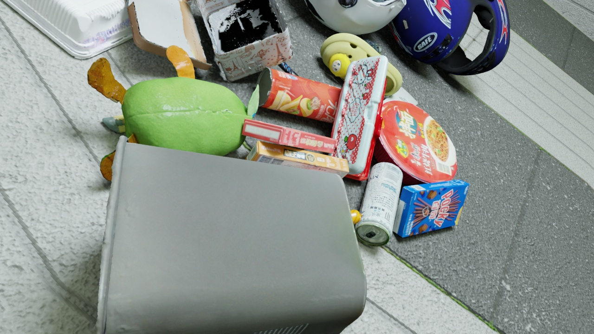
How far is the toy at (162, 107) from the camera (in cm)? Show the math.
Edges: (88, 80), (258, 106)
Physical size ~ 23.9 cm
Apparent size = sqrt((258 - 88)**2 + (106 - 80)**2) = 172 px
Focal length ~ 430 px
Depth = focal length * physical size / apparent size = 430 * 23.9 / 172 = 59.8 cm
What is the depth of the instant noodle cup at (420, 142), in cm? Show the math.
Edges: (374, 150), (455, 149)
Physical size ~ 15.9 cm
Apparent size = sqrt((455 - 374)**2 + (150 - 149)**2) = 81 px
Depth = focal length * physical size / apparent size = 430 * 15.9 / 81 = 84.4 cm
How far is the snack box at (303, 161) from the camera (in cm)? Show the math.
Edges: (250, 149), (348, 168)
Physical size ~ 15.2 cm
Apparent size = sqrt((348 - 250)**2 + (168 - 149)**2) = 100 px
Depth = focal length * physical size / apparent size = 430 * 15.2 / 100 = 65.4 cm
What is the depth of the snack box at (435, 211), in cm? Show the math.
Edges: (393, 231), (469, 184)
Physical size ~ 15.8 cm
Apparent size = sqrt((469 - 393)**2 + (231 - 184)**2) = 89 px
Depth = focal length * physical size / apparent size = 430 * 15.8 / 89 = 76.3 cm
